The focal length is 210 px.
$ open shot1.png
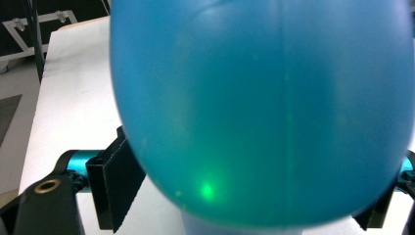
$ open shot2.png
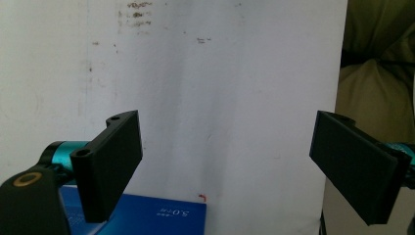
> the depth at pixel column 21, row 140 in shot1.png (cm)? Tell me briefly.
Looks like 103.0 centimeters.
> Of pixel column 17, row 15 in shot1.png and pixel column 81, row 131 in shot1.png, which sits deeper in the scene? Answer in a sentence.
Pixel column 17, row 15 in shot1.png is further.
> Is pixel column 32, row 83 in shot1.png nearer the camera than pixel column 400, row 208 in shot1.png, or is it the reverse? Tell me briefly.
Looks like pixel column 400, row 208 in shot1.png.
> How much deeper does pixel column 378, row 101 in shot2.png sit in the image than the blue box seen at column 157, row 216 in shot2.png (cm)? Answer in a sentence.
Pixel column 378, row 101 in shot2.png is 11.8 centimeters farther back.
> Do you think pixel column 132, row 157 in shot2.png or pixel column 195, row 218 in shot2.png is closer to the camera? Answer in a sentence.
It's pixel column 132, row 157 in shot2.png.
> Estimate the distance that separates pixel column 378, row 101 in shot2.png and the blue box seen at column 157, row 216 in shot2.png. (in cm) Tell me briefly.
Around 39.5 centimeters, point to point.
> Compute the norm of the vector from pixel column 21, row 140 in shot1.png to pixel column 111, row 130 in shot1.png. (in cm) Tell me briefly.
Straight line: 112.5 centimeters.
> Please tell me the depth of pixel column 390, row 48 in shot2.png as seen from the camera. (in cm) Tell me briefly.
Around 38.9 centimeters.
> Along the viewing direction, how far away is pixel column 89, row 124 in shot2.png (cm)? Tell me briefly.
26.4 centimeters, roughly.
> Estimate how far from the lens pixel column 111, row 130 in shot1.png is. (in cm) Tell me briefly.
23.9 centimeters, roughly.
